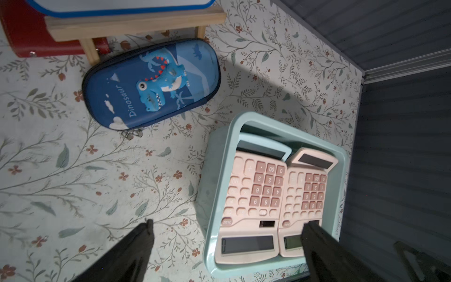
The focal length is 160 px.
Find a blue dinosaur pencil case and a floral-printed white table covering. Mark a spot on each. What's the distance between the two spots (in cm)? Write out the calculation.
Blue dinosaur pencil case: at (158, 80), depth ~ 25.8 cm
Floral-printed white table covering: at (87, 182), depth ~ 25.4 cm
Offset across the image ~ 19.2 cm
Depth offset = 25.8 - 25.4 = 0.4 cm
Distance = sqrt(offset across the image**2 + depth offset**2) = sqrt(19.2**2 + 0.4**2) = 19.2 cm
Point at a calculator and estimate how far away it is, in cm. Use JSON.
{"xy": [310, 163], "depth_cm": 30.9}
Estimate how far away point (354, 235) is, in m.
0.634
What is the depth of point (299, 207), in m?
0.293
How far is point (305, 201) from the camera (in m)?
0.300
